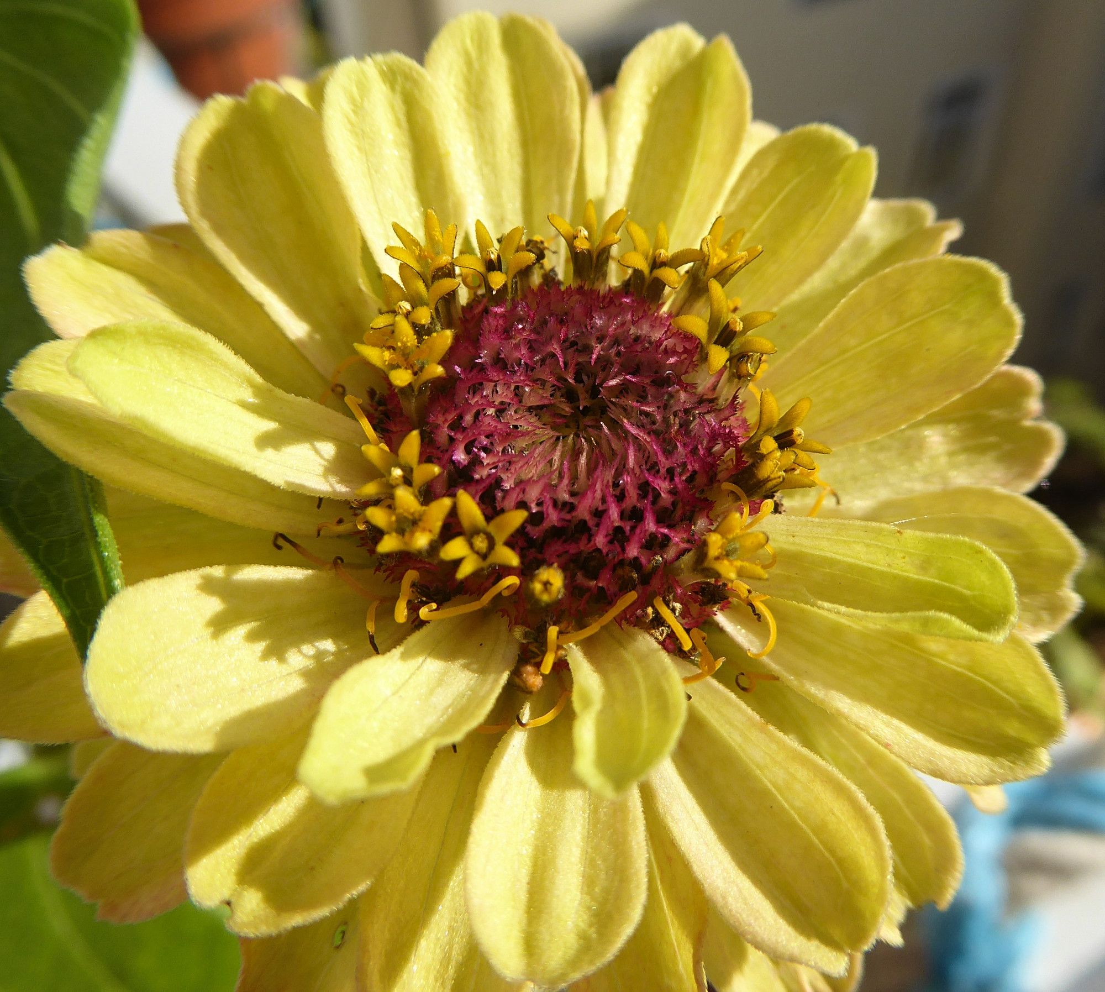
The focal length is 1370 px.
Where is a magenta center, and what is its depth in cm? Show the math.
Position in the image: (582, 436)
Edges: (466, 307), (685, 549)
Apparent size = sqrt((685 - 466)**2 + (549 - 307)**2) = 326 px
Physical size ~ 2.3 cm
Depth = focal length * physical size / apparent size = 1370 * 2.3 / 326 = 9.7 cm
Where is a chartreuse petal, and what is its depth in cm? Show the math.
Position in the image: (919, 692)
Edges: (717, 619), (1055, 738)
Apparent size = sqrt((1055 - 717)**2 + (738 - 619)**2) = 358 px
Physical size ~ 2.4 cm
Depth = focal length * physical size / apparent size = 1370 * 2.4 / 358 = 9.2 cm
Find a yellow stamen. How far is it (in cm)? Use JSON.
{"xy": [473, 605], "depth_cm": 9.1}
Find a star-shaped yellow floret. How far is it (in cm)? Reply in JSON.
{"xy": [482, 538], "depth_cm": 9.1}
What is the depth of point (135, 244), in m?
0.091
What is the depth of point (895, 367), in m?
0.099
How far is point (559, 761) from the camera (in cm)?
9.0
